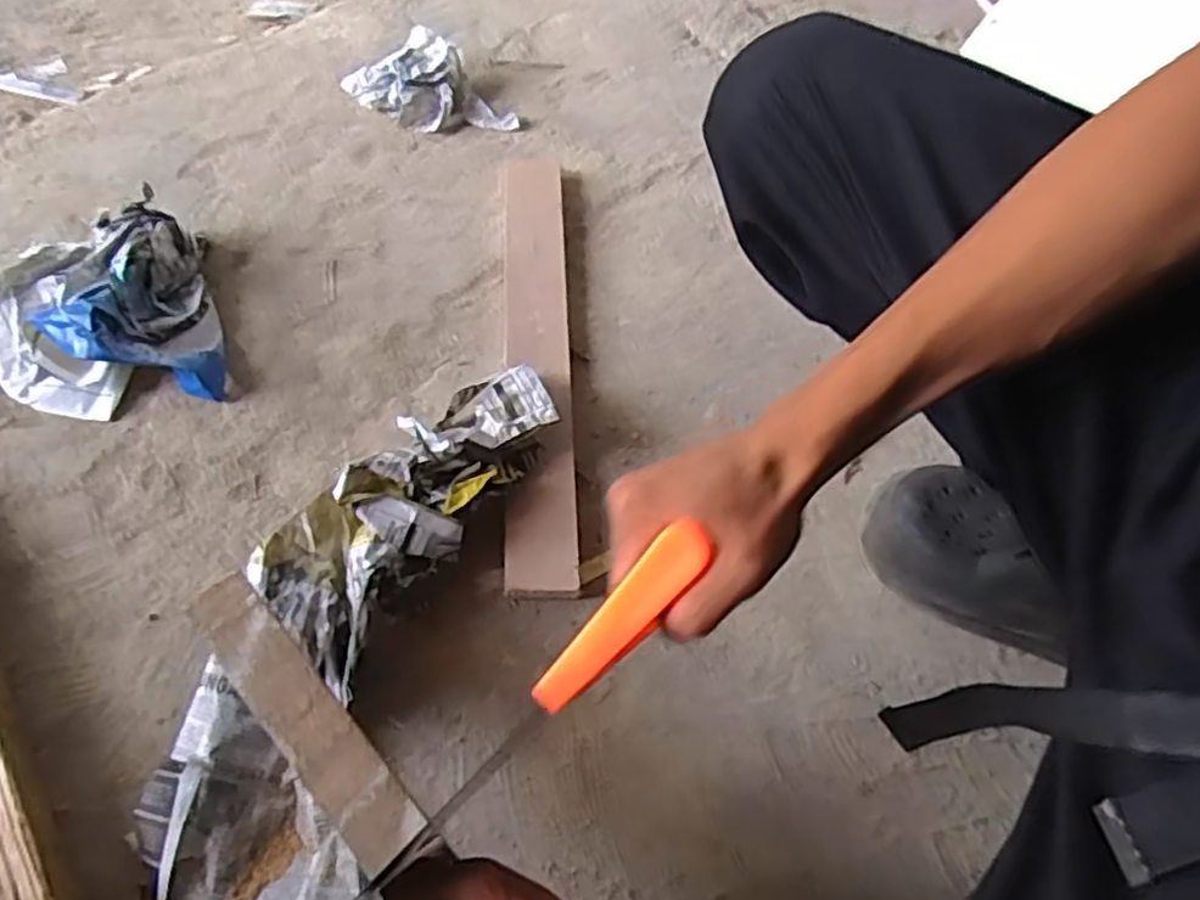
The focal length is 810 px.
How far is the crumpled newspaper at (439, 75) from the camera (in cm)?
86.7
